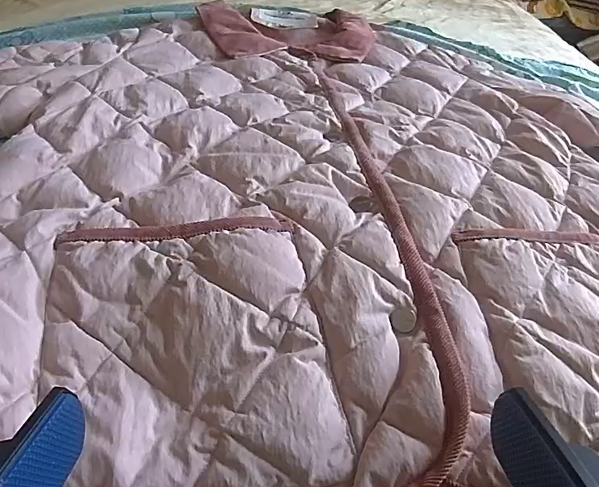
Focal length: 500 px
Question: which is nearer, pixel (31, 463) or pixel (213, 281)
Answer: pixel (31, 463)

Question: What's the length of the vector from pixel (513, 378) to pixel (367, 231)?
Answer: about 125 mm

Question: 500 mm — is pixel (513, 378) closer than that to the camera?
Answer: yes

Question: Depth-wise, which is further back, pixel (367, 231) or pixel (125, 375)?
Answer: pixel (367, 231)

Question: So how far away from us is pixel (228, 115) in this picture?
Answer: about 427 mm

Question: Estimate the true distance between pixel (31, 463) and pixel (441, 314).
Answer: about 227 mm

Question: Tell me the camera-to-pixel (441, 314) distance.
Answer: about 265 mm

